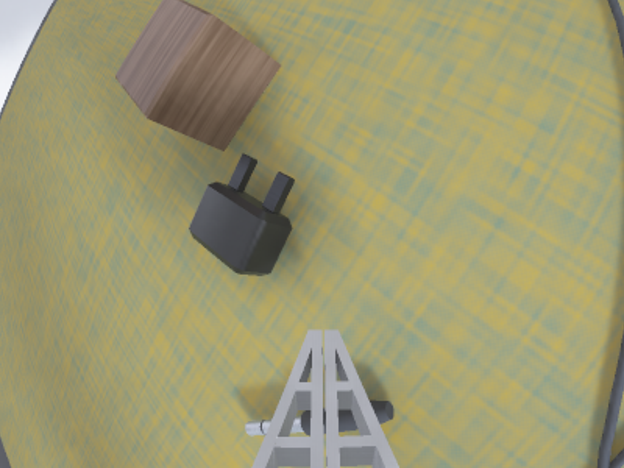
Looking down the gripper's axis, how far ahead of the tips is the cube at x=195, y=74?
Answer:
7.3cm
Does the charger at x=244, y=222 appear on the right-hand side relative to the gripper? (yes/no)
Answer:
no
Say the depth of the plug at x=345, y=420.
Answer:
12.0cm
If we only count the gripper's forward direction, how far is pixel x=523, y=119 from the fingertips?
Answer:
3.3cm
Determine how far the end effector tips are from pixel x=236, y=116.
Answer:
10.8cm
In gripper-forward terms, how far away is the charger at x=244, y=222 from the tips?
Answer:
3.7cm
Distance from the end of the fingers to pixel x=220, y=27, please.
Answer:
12.2cm
